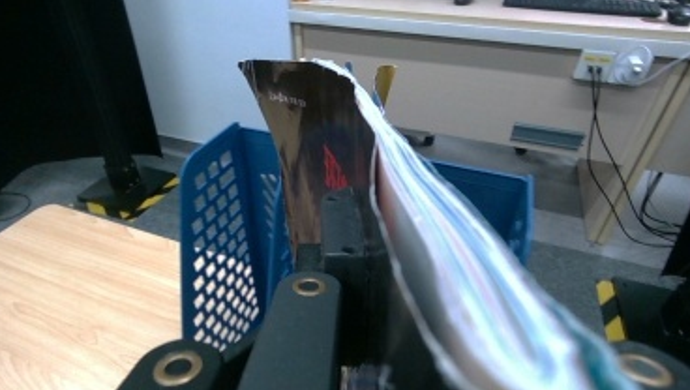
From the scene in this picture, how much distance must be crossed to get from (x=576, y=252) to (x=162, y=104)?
183.4cm

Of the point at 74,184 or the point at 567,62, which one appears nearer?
the point at 567,62

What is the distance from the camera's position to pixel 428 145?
2.063 m

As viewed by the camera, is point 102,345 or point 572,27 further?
point 572,27

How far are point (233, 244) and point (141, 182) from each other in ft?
5.171

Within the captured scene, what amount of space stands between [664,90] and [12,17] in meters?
2.089

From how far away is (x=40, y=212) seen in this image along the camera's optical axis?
2.250 ft

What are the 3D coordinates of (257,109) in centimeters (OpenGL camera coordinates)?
(-36.6, 35.7, -168.9)

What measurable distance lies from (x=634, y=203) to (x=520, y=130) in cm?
53.0

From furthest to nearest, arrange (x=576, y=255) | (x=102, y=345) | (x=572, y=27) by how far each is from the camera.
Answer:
(x=576, y=255) > (x=572, y=27) > (x=102, y=345)

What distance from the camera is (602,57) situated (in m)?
1.162

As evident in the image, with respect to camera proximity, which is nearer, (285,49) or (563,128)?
(563,128)

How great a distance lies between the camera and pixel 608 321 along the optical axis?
1264 mm

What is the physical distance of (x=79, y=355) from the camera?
1.544ft

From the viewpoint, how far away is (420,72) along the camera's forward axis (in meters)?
1.376

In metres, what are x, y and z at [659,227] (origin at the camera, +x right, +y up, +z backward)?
(1.143, -0.120, -1.527)

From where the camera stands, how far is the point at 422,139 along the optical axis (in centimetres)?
208.3

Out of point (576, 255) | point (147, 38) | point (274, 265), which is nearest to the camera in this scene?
point (274, 265)

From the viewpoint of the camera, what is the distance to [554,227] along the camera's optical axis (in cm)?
159.1

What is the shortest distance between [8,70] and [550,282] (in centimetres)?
206.2

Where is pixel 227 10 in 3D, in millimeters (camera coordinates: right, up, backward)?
(-430, 676, -1466)

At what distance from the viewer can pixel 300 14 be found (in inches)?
54.41

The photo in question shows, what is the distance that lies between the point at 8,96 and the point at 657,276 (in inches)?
94.62
